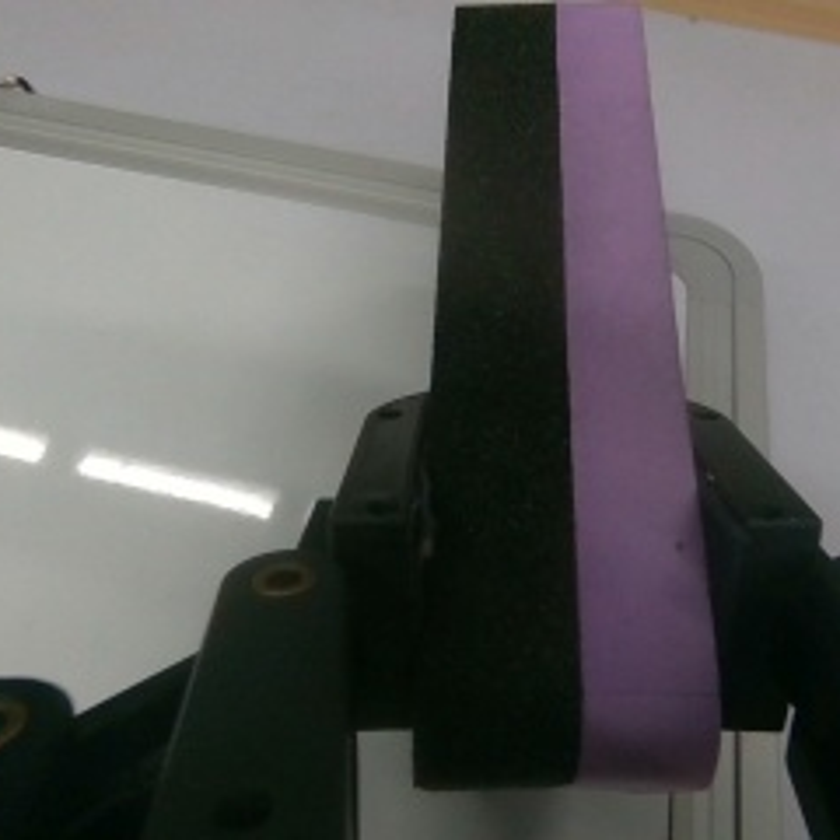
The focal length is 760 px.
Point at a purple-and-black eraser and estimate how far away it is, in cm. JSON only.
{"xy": [565, 670], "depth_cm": 7.6}
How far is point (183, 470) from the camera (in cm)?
14.3
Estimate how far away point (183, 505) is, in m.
0.140
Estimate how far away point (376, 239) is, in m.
0.175
